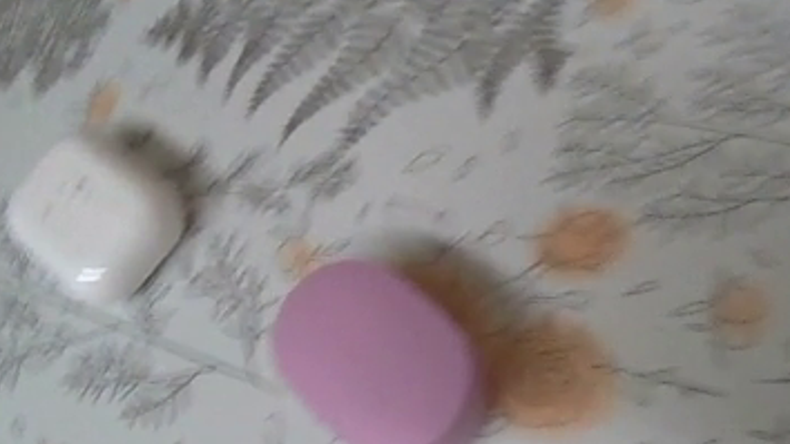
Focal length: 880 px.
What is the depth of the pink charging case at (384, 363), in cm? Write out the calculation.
True span ≈ 4.0 cm
Edge pixels: (325, 423), (440, 308)
Span in the image = √((440 − 325)² + (423 − 308)²) = 163 px
Distance = focal length × true span / span in the image = 880 × 4.0 / 163 = 21.6 cm
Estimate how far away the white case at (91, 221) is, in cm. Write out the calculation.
True span ≈ 4.1 cm
Edge pixels: (49, 270), (137, 168)
Span in the image = √((137 − 49)² + (270 − 168)²) = 135 px
Distance = focal length × true span / span in the image = 880 × 4.1 / 135 = 26.7 cm
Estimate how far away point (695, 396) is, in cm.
21.5
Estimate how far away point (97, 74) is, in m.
0.315
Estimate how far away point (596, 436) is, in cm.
21.8
